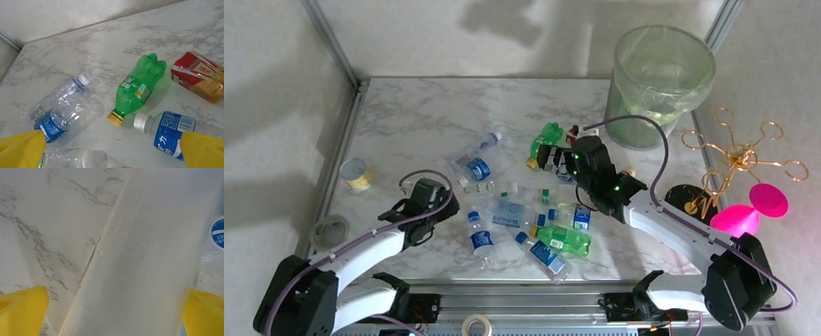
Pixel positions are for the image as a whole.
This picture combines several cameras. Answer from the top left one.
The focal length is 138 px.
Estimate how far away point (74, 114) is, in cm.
34.9
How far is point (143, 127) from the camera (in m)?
0.228
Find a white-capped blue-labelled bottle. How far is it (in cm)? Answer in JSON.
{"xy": [171, 131], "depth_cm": 19.1}
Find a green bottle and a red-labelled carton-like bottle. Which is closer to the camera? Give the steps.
Green bottle: pixel (138, 89), depth ≈ 25.5 cm
Red-labelled carton-like bottle: pixel (197, 75), depth ≈ 22.5 cm
Compare the depths: 22.5 < 25.5
Answer: red-labelled carton-like bottle
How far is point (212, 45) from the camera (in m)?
0.301
